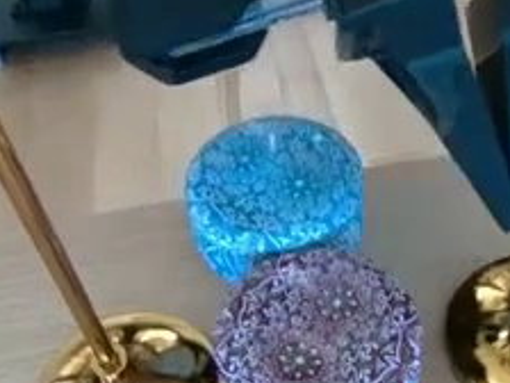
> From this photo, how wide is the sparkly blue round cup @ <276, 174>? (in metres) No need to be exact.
0.06 metres
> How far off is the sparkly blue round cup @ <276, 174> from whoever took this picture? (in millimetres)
252 millimetres
